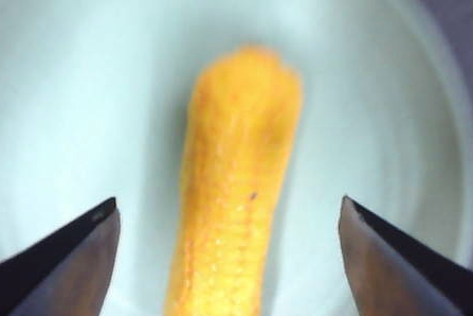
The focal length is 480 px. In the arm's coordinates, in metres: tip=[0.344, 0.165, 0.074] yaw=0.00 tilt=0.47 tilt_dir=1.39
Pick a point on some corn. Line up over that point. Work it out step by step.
Corn: at (235, 204)
Spot straight below the gripper: (223, 202)
Offset right in the picture ~ 0.004 m
Offset up in the picture ~ -0.001 m
Picture right, in the arm's axes = (cos(yaw), sin(yaw)) = (cos(0.00), sin(0.00)) = (1.000, 0.000)
Picture up, in the arm's axes = (-sin(yaw), cos(yaw)) = (0.000, 1.000)
Move = offset right * picture right + offset up * picture up = 0.004 * (1.000, 0.000) + (-0.001) * (0.000, 1.000) = (0.004, -0.001) m
New position = tip + move = (0.344, 0.165) + (0.004, -0.001) = (0.348, 0.164) m
Length of the move = sqrt(0.004**2 + (-0.001)**2) = 0.004 m
Lined up before the move (within 0.02 m)? 0.004 < 0.02, so yes
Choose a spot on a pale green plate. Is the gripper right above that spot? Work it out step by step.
Pale green plate: at (22, 75)
Spot straight below the gripper: (223, 202)
Offset right in the picture ~ -0.073 m
Offset up in the picture ~ 0.045 m
Picture right, in the arm's axes = (cos(yaw), sin(yaw)) = (cos(0.00), sin(0.00)) = (1.000, 0.000)
Picture up, in the arm's axes = (-sin(yaw), cos(yaw)) = (0.000, 1.000)
Move = offset right * picture right + offset up * picture up = -0.073 * (1.000, 0.000) + 0.045 * (0.000, 1.000) = (-0.073, 0.045) m
New position = tip + move = (0.344, 0.165) + (-0.073, 0.045) = (0.271, 0.210) m
Length of the move = sqrt((-0.073)**2 + 0.045**2) = 0.086 m
Lined up (within 0.02 m)? 0.086 >= 0.02, so no
